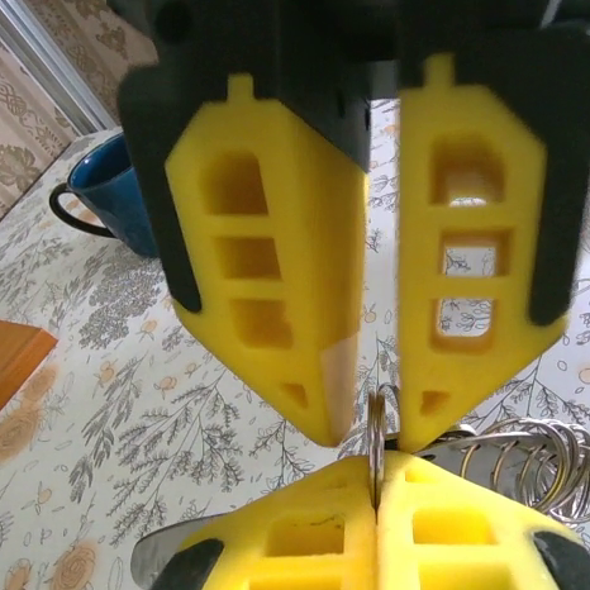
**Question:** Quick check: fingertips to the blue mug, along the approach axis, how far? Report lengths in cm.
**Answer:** ~32 cm

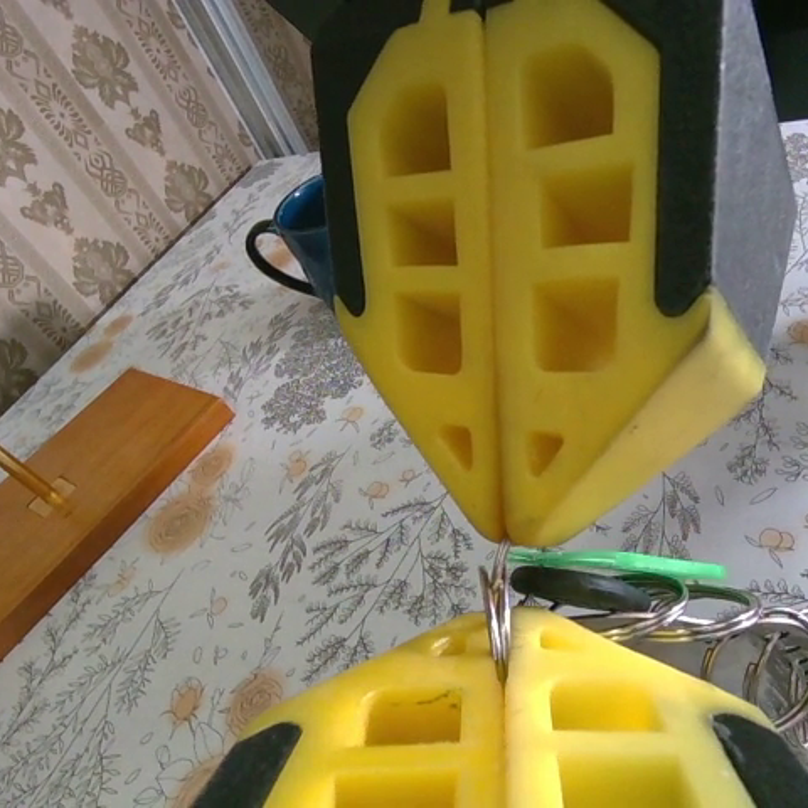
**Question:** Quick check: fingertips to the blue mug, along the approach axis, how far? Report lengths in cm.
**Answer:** ~41 cm

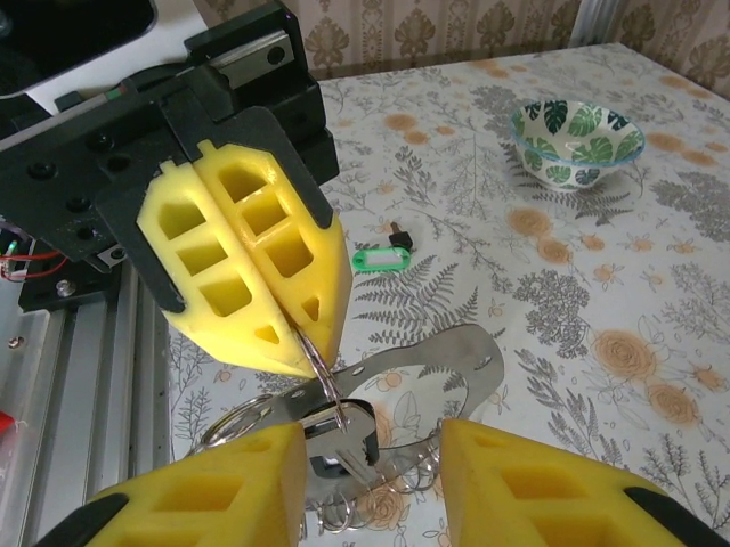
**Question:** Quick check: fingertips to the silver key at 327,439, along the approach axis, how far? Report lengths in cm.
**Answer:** ~3 cm

